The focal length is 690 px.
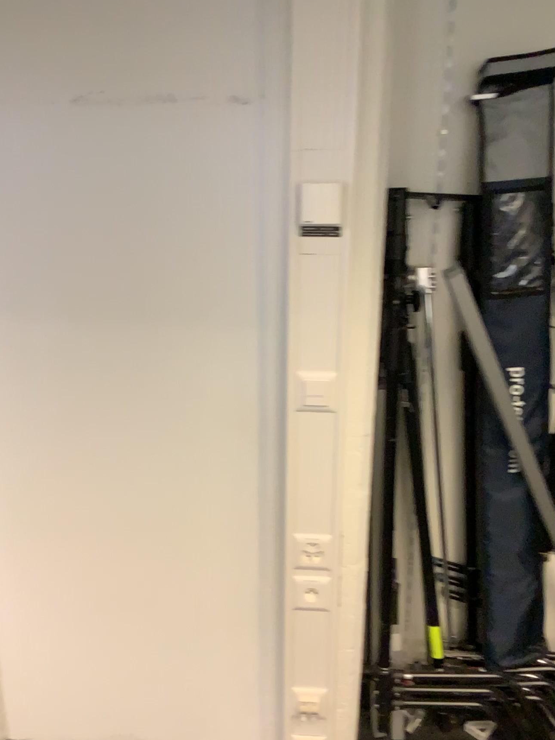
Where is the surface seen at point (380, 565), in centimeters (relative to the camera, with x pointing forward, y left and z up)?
(180, -27, -51)

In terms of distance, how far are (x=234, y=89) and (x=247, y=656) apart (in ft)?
4.48

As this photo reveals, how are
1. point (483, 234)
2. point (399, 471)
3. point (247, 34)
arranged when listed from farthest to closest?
point (399, 471) → point (483, 234) → point (247, 34)

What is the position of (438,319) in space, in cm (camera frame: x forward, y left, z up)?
(181, -42, 13)

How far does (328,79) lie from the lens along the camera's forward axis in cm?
126

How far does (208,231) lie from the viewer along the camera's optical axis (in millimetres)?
1451

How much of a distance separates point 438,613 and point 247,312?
114 cm

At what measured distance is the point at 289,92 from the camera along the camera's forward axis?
1.29 m

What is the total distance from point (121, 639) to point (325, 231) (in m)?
1.19

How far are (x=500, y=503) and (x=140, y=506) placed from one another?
2.96 ft

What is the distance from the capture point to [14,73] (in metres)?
1.39

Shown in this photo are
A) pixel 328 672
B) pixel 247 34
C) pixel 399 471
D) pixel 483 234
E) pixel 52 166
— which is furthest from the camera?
pixel 399 471

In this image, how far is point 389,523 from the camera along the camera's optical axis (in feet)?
6.04

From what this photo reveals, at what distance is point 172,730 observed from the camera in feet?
6.18

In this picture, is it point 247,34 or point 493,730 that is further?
point 493,730

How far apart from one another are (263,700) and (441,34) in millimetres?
1727

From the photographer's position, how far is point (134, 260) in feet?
4.87

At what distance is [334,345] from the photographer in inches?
55.8

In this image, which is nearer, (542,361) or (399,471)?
(542,361)

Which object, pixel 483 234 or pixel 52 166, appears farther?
pixel 483 234

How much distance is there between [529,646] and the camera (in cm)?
190

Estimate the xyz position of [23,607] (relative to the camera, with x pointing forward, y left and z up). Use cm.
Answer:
(179, 66, -62)

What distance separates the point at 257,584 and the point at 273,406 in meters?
0.48
